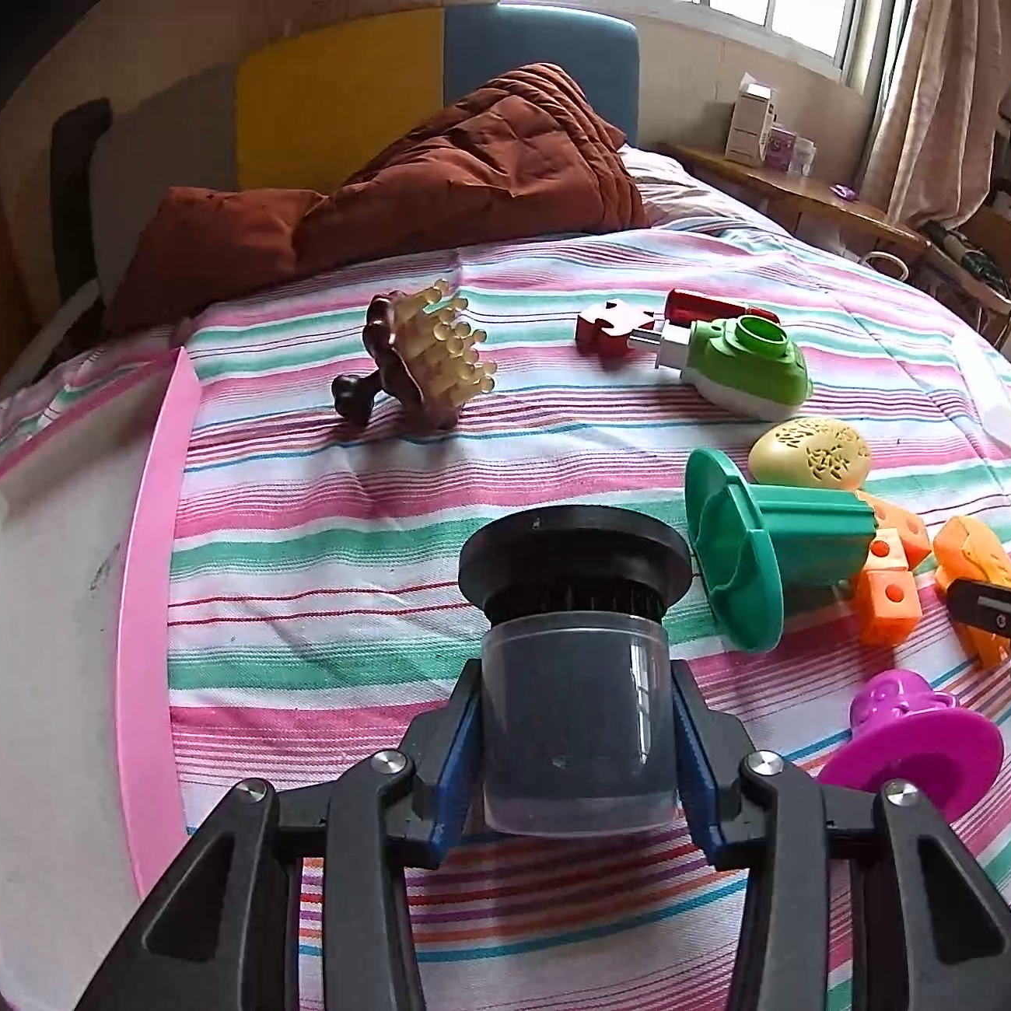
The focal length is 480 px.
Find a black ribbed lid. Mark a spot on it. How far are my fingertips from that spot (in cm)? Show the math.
Where the fingertips would meet: at (574, 668), depth ~ 13.1 cm
Black ribbed lid: at (575, 563), depth ~ 9.9 cm
Forward = object depth - fingertip depth = 9.9 - 13.1 = -3.2 cm
Right of the fingertips ~ 0.0 cm
Down from the fingertips ~ -3.1 cm
Distance = sqrt(forward**2 + right**2 + down**2) = sqrt((-3.2)**2 + 0.0**2 + (-3.1)**2) = 4.5 cm
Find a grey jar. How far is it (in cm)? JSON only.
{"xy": [577, 722], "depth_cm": 8.7}
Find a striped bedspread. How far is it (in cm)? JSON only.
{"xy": [314, 545], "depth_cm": 15.1}
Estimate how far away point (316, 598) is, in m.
0.138
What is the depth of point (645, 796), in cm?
8.4
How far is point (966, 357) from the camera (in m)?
0.313
